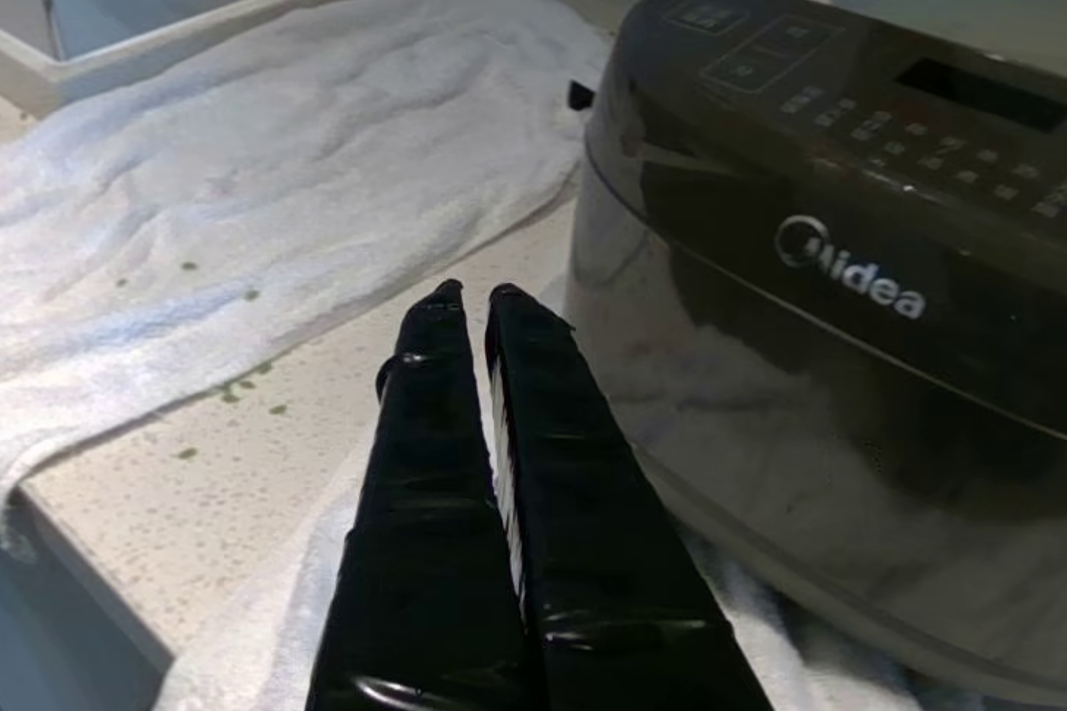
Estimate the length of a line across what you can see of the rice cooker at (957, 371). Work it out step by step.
Actual size: about 18.9 cm
Edge pixels: (957, 40), (957, 682)
Apparent size = 682 - 40 = 642 px
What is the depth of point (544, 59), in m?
0.696
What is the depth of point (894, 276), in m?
0.225
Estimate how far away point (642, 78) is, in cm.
27.5
